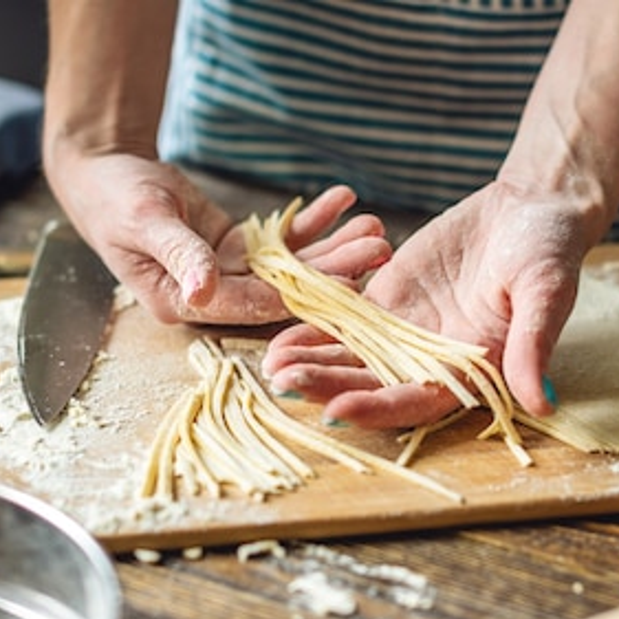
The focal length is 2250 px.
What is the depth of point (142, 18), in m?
1.316
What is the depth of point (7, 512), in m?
0.930
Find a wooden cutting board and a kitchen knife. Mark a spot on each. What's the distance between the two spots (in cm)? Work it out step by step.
Wooden cutting board: pixel (360, 496), depth: about 103.2 cm
Kitchen knife: pixel (62, 320), depth: about 120.1 cm
Difference across the image: about 17.8 cm
Depth difference = 120.1 - 103.2 = 16.9 cm
Distance = sqrt(difference across the image^2 + depth difference^2) = sqrt(17.8^2 + 16.9^2) = 24.5 cm
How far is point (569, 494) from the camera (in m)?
1.038
